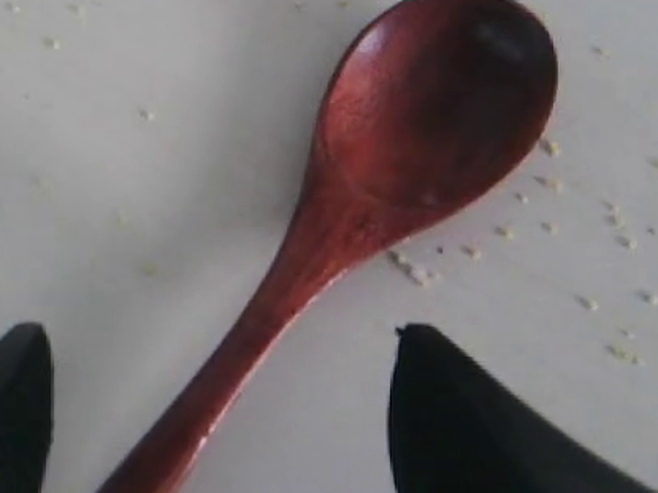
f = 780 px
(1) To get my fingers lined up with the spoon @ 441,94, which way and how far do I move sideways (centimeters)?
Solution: The side-to-side move that centers the gripper on the spoon @ 441,94 is 4.4 cm right.
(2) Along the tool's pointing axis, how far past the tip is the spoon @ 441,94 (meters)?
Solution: Looking down the gripper's axis, the fingertips are behind the spoon @ 441,94 by 0.052 m.
